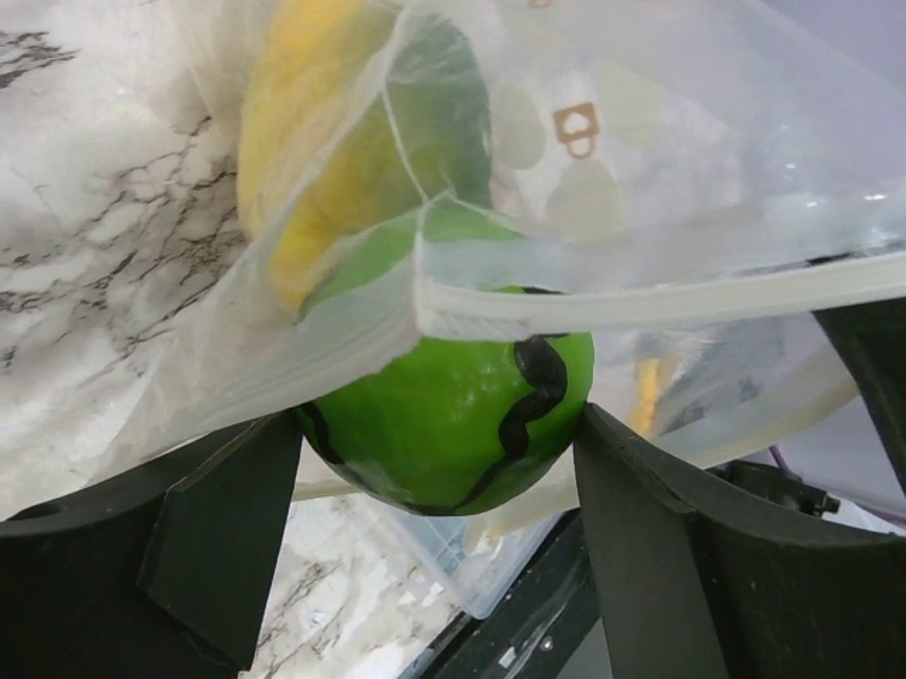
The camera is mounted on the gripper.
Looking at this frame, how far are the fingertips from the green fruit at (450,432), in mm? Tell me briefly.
The green fruit at (450,432) is located 28 millimetres from the end effector's fingertips.
